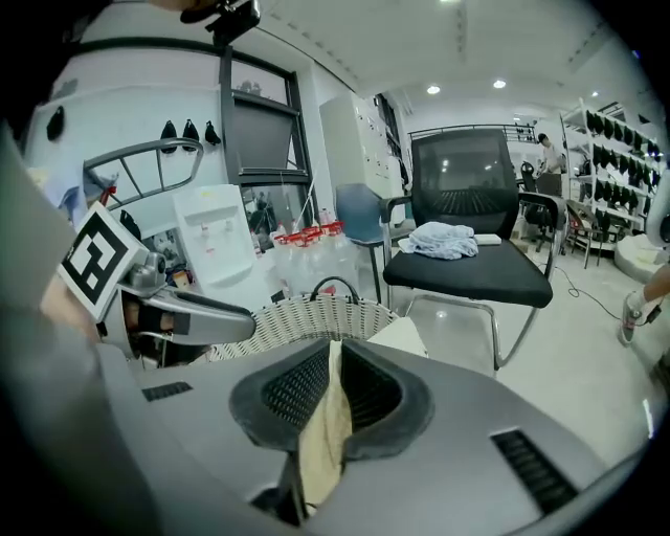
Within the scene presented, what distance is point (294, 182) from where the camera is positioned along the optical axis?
1.656 metres

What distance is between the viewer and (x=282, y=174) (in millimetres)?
1450

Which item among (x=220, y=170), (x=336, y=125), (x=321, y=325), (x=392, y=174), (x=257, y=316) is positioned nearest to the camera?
(x=257, y=316)

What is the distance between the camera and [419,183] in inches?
26.22

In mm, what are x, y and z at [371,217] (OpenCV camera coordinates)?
(285, -365, 1246)

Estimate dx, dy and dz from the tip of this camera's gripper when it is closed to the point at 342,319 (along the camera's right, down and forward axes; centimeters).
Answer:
(2.7, 11.1, 33.0)

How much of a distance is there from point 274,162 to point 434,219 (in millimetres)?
1584

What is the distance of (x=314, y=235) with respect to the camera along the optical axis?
74.8 cm

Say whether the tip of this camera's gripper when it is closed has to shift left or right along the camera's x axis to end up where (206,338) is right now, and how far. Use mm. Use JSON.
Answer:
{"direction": "left", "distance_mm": 96}

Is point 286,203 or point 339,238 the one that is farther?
point 286,203

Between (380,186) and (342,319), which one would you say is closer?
(342,319)

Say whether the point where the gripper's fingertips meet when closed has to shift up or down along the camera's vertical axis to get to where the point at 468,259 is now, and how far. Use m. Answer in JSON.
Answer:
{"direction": "up", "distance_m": 0.063}

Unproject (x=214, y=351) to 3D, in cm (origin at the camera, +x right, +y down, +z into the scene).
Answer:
(-26.9, 19.7, 27.3)

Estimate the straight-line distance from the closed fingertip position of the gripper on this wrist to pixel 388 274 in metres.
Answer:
0.398

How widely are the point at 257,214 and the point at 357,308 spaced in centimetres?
149.3

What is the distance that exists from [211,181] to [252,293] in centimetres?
100.4

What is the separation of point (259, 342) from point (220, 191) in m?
0.634

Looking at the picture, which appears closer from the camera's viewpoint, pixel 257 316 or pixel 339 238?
pixel 257 316

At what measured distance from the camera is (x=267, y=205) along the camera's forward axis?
1551 millimetres

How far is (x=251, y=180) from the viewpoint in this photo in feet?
3.967

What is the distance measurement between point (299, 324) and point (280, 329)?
6.1 centimetres

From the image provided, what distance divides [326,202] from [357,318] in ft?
5.169

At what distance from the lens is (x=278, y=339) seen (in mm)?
435

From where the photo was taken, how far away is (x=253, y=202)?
1408 millimetres

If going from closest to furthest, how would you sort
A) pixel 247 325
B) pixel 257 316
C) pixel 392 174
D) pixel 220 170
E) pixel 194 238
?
pixel 247 325, pixel 257 316, pixel 194 238, pixel 220 170, pixel 392 174

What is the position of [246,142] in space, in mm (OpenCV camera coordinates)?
(-820, -1096, 1142)

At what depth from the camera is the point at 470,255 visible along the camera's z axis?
42.7 centimetres
